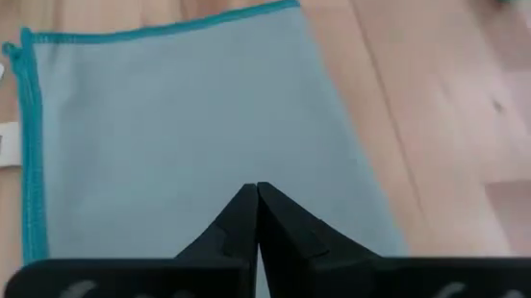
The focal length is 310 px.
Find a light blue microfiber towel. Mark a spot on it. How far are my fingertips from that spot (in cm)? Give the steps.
Where the fingertips would meet: at (254, 197), depth ≈ 11.0 cm
Light blue microfiber towel: at (179, 111), depth ≈ 17.7 cm
Ahead = object depth - fingertip depth = 17.7 - 11.0 = 6.7 cm
Right of the fingertips ≈ -3.6 cm
Down from the fingertips ≈ -3.7 cm
Distance = sqrt(ahead^2 + right^2 + down^2) = sqrt(6.7^2 + (-3.6)^2 + (-3.7)^2) = 8.5 cm
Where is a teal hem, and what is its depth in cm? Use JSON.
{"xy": [36, 251], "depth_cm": 14.2}
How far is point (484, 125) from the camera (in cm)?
19.3
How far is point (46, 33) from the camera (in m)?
0.188
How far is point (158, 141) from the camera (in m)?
0.169
